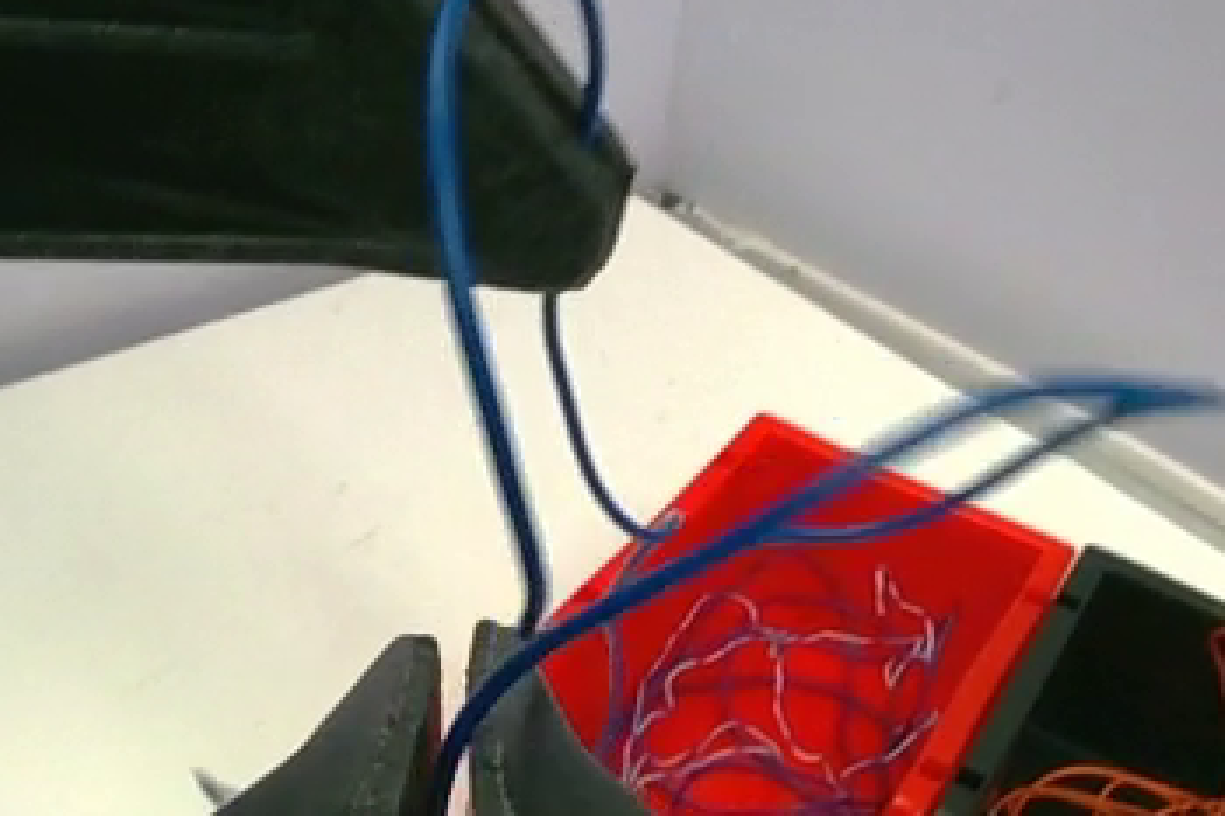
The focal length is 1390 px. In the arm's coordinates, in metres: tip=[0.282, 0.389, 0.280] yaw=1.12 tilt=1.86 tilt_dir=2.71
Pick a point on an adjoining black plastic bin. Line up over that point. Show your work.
Adjoining black plastic bin: pixel (1114, 684)
Going straight down, the gripper lands: below the picture
Offset right in the picture ≈ 0.221 m
Offset up in the picture ≈ 0.232 m
Picture right, in the arm's axes = (cos(yaw), sin(yaw)) = (cos(1.12), sin(1.12)) = (0.436, 0.900)
Picture up, in the arm's axes = (-sin(yaw), cos(yaw)) = (-0.900, 0.436)
Move = offset right × picture right + offset up × picture up = 0.221 × (0.436, 0.900) + 0.232 × (-0.900, 0.436) = (-0.112, 0.300) m
Goal = tip + move = (0.282, 0.389) + (-0.112, 0.300) = (0.170, 0.689) m
Length of the move = √((-0.112)² + 0.300²) = 0.320 m
Lined up before moving (within 0.02 m)? 0.320 ≥ 0.02, so no
